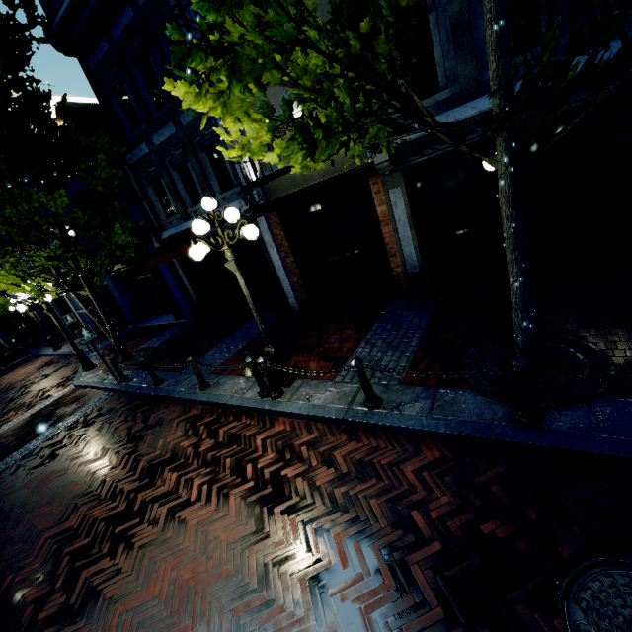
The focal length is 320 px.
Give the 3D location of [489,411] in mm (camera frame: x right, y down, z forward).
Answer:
(2222, 1222, 4051)

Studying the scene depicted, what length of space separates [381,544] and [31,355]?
24.6m

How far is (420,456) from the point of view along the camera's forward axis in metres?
3.96

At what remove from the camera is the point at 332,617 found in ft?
9.12

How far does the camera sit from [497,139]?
3.46 m

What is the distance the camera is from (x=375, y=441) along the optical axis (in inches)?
173

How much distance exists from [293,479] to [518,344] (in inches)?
143

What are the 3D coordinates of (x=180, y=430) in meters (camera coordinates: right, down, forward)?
(-2.74, 2.30, 6.37)

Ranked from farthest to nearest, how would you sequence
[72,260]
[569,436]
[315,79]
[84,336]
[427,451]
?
[72,260] > [84,336] > [427,451] > [569,436] > [315,79]

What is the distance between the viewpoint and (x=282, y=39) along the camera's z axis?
228 cm

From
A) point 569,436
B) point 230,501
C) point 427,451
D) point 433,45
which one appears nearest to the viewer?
point 569,436

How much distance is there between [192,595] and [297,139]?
4.61m

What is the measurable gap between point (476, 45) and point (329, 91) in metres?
4.68

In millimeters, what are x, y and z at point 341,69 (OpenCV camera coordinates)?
(204, -1992, 2555)

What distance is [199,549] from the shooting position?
3.81 metres

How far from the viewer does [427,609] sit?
262cm

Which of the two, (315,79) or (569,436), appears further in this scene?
(569,436)

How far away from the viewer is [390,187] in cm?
729

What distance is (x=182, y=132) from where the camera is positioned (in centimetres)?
958

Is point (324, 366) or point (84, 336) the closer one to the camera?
point (324, 366)

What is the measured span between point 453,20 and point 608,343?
19.2 ft

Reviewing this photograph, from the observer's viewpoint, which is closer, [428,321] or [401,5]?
[401,5]

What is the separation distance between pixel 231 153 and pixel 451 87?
4.72 metres
